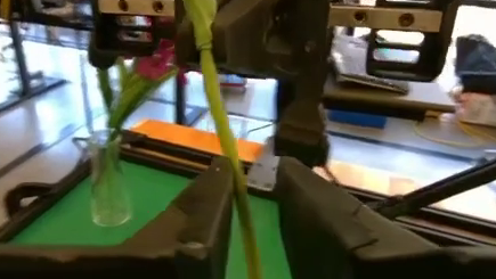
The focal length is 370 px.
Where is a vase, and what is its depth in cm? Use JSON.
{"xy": [110, 191], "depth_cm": 54.7}
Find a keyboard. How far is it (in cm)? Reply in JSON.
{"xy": [350, 65], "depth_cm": 98.9}
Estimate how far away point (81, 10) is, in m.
2.311
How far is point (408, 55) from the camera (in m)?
0.188
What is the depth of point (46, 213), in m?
0.588
